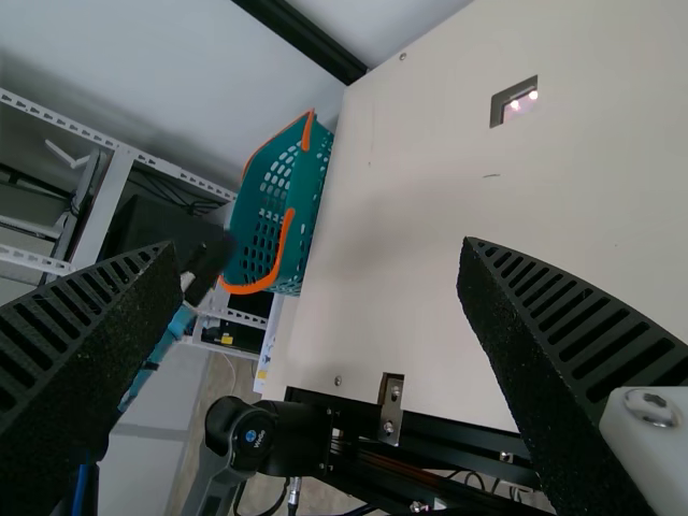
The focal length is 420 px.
the depth at the spot at (575,177)? No need to be exact. approx. 42 centimetres
How much distance separates the camera from the spot at (390,237)? No need to be exact. approx. 62 centimetres
Estimate the camera's range to the spot at (178,84). No need to be exact. approx. 106 centimetres
Check whether the spot at (220,464) lies at a greater depth than the spot at (262,141). no
